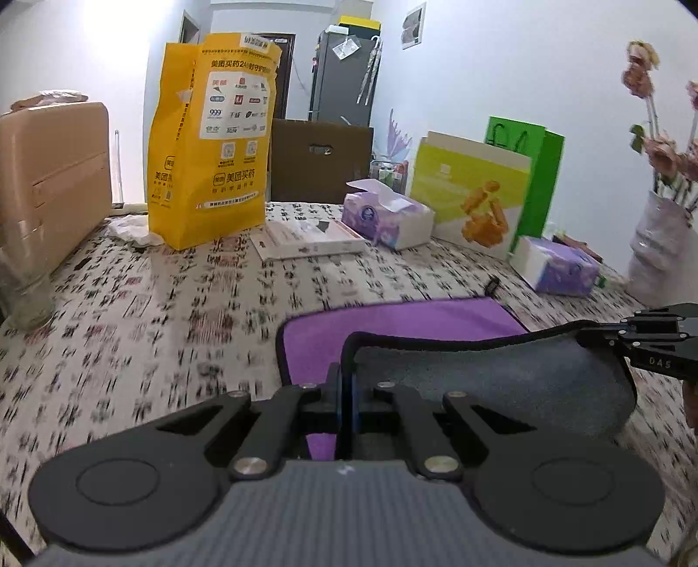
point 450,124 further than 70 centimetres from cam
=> Yep
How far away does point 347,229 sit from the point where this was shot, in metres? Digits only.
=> 0.506
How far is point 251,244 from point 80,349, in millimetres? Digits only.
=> 291
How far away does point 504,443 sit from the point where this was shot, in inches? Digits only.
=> 2.4
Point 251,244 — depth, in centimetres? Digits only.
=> 46.7
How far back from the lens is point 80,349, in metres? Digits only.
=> 0.227
